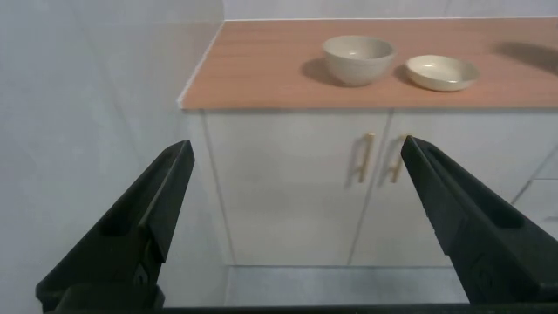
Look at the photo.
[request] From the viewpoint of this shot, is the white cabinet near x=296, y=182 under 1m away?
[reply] yes
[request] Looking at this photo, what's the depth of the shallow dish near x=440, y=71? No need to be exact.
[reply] around 0.64m
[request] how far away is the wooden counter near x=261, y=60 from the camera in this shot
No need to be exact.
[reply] around 0.70m
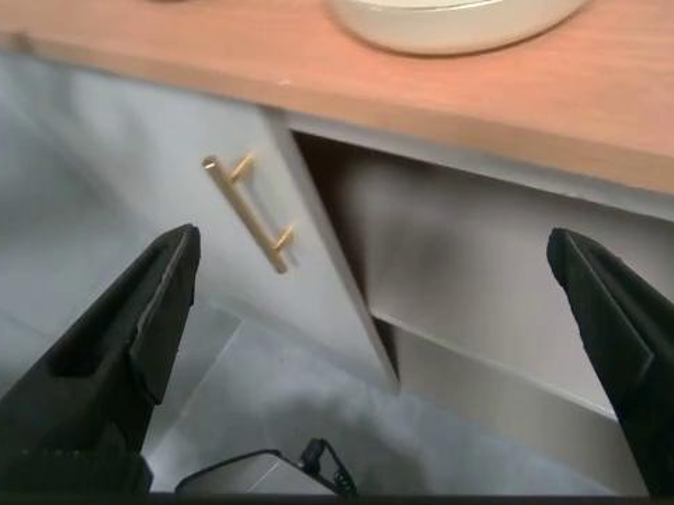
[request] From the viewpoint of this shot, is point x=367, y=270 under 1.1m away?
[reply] yes
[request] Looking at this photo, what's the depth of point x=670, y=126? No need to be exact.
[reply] around 0.18m
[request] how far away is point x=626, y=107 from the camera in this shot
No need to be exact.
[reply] around 0.19m
